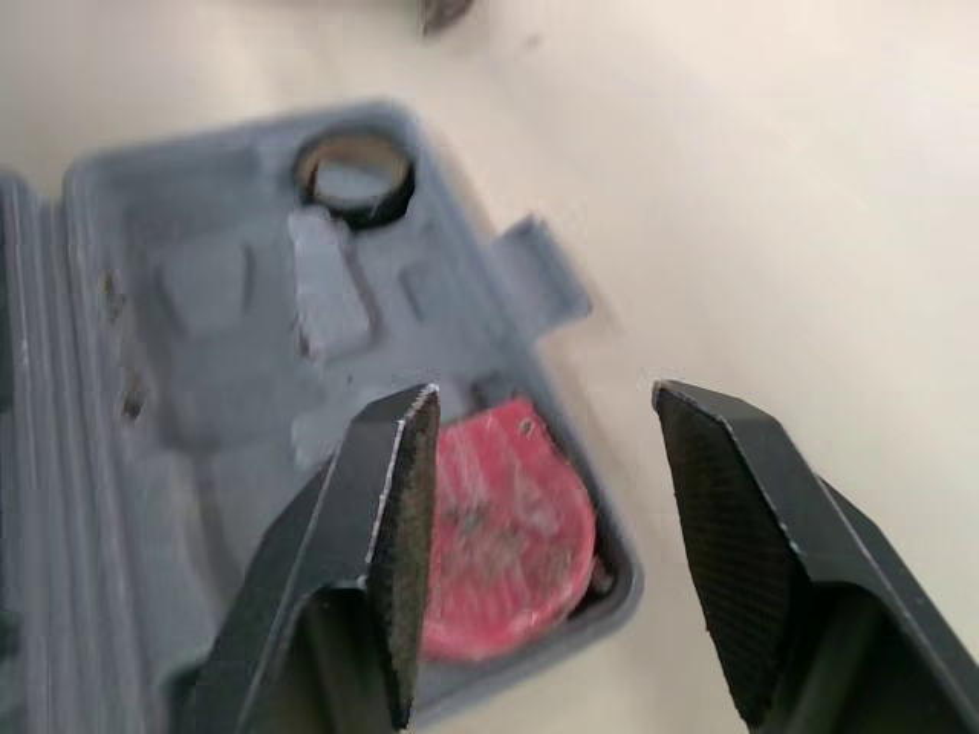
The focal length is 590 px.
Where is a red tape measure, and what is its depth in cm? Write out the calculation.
Position in the image: (497, 528)
Edges: (503, 654), (525, 401)
Apparent size = sqrt((525 - 503)**2 + (654 - 401)**2) = 254 px
Physical size ~ 6.4 cm
Depth = focal length * physical size / apparent size = 590 * 6.4 / 254 = 14.9 cm
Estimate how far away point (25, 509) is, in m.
0.14
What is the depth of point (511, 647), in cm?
13.6
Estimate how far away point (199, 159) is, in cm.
20.1
